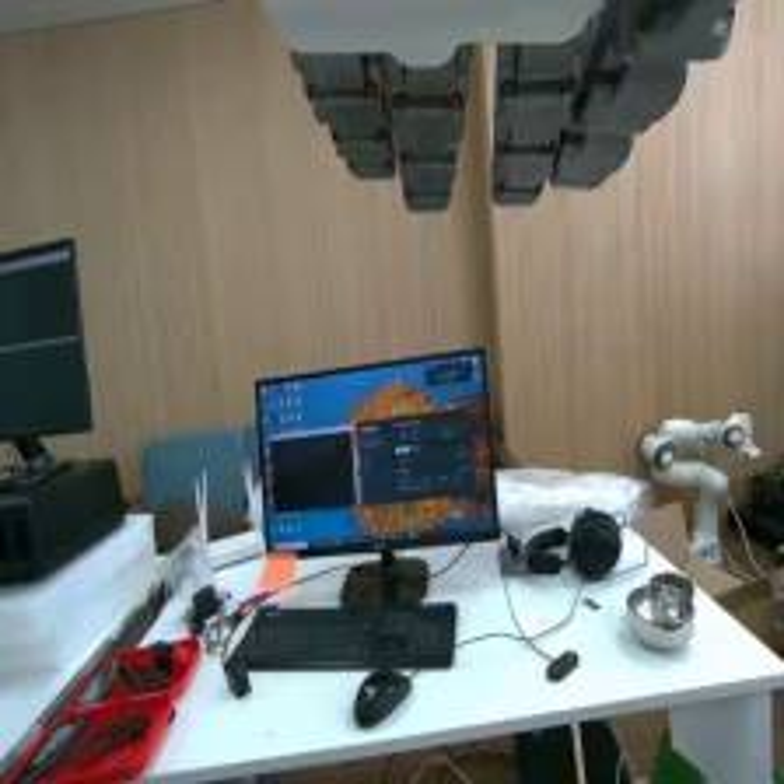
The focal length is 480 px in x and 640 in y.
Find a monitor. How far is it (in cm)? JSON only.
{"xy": [386, 460], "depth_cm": 109.5}
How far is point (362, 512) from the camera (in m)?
1.100
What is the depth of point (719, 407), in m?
2.710
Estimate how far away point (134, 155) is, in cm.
269.2
